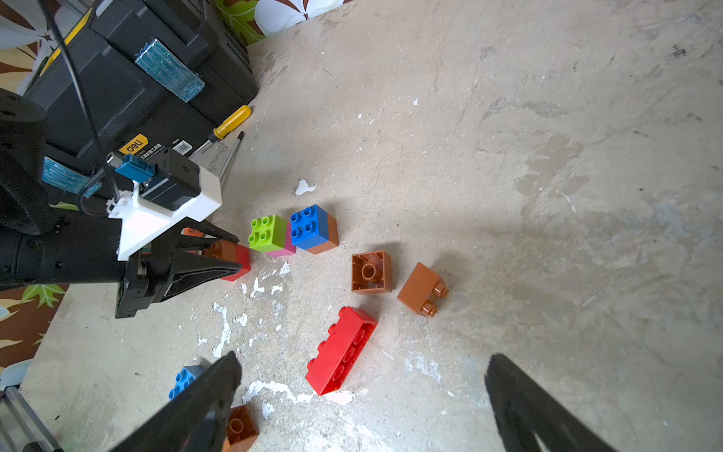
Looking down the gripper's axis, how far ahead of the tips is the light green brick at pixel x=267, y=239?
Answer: 0.166 m
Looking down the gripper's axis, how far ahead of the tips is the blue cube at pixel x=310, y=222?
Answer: 0.159 m
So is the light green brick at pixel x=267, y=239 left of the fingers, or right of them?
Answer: left
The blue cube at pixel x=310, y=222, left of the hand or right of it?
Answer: left
